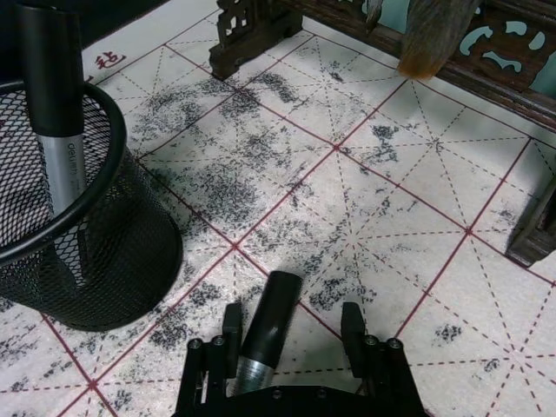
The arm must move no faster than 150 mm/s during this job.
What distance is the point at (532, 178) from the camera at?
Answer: 8.9 in
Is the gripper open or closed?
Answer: The gripper is open, with its two fingers apart.
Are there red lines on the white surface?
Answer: Yes, there are.
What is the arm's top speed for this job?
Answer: The arm's top speed for this job is 150 mm/s.
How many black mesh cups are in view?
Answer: There is one black mesh cup in view.
